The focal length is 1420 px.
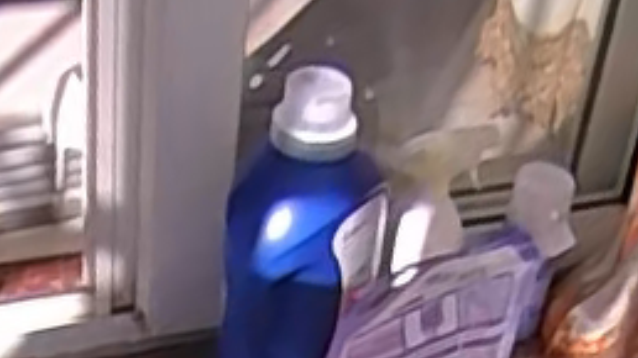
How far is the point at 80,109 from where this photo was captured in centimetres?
125.4

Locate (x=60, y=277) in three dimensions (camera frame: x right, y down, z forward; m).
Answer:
(-0.231, 0.088, 1.262)

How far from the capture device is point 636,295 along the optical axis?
1.34 metres

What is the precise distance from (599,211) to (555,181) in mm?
79

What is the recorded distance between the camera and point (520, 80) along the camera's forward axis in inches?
58.39

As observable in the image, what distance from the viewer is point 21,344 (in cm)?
121.0

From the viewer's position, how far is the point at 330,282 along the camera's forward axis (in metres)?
1.06

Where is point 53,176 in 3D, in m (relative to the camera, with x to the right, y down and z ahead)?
(-0.245, -0.002, 1.305)

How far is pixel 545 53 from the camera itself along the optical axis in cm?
145.7

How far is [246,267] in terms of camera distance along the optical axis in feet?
3.28

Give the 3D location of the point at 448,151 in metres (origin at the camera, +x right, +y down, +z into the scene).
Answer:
(0.105, -0.022, 1.157)

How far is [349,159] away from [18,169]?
424 millimetres

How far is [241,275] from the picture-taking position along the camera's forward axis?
1008 millimetres

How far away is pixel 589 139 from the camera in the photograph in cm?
136.4

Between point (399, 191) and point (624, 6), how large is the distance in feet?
0.94
